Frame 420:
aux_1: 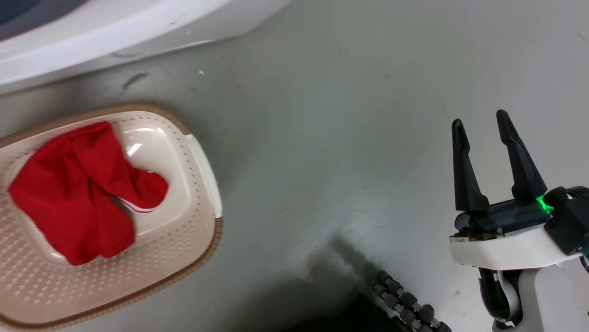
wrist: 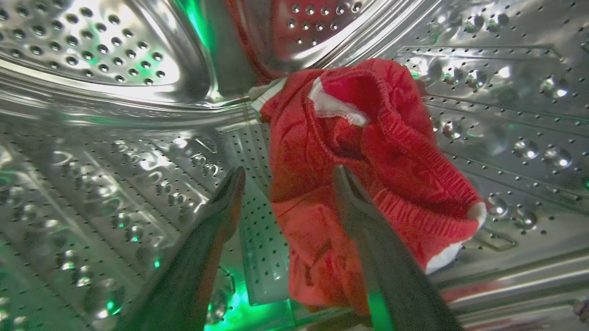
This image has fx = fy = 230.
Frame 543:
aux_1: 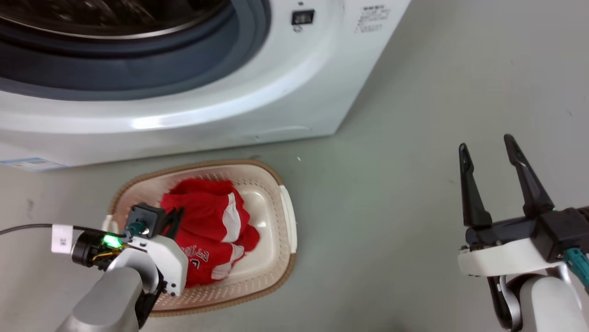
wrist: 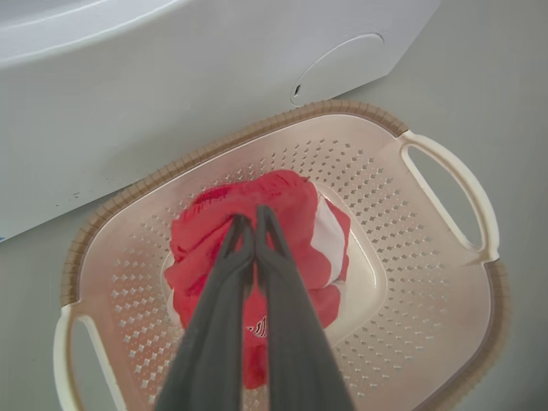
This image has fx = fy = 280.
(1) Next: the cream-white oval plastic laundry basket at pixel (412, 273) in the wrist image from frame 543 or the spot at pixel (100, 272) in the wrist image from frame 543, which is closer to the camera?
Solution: I'd say the spot at pixel (100, 272) in the wrist image from frame 543.
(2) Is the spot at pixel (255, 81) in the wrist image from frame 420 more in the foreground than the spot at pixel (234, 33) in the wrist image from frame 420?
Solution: nope
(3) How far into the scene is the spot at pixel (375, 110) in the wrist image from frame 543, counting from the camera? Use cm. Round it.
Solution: Roughly 24 centimeters.
